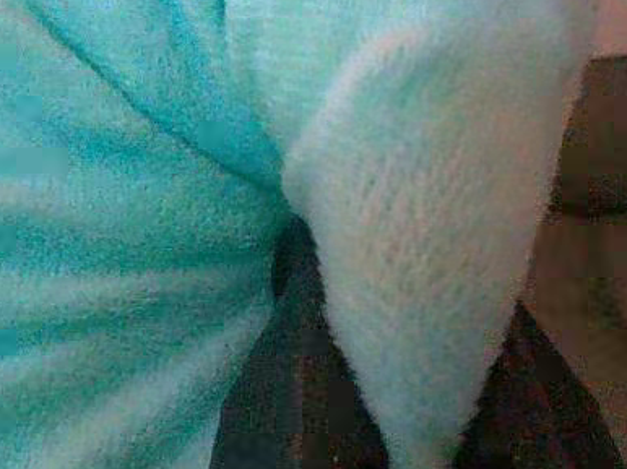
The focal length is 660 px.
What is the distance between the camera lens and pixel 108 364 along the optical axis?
3.50 inches

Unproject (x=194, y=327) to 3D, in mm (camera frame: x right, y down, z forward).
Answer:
(-17, 13, 96)

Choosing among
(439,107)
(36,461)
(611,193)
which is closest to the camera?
(439,107)

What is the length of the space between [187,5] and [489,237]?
5.3 centimetres

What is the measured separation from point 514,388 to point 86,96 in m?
0.069

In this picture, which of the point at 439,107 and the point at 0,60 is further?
the point at 0,60

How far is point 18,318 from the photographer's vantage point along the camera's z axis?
0.281 feet

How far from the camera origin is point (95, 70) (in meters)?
0.095

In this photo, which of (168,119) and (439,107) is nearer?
(439,107)

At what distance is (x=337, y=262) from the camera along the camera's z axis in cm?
6.4

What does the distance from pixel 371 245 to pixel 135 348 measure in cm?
4.5

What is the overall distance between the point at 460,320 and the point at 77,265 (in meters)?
0.055

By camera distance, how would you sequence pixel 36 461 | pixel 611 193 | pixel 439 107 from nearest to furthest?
pixel 439 107 → pixel 36 461 → pixel 611 193

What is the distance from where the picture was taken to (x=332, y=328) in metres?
0.065

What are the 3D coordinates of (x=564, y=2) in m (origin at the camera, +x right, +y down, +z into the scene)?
(0.025, -0.023, 0.064)

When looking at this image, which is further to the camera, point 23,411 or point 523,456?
point 23,411

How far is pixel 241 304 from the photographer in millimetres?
100

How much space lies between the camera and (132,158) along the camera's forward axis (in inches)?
3.71

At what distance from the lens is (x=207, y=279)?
3.85 inches

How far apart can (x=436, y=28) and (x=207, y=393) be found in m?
0.059

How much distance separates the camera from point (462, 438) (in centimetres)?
6.4

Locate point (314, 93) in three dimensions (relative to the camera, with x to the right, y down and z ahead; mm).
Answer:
(0, -15, 67)
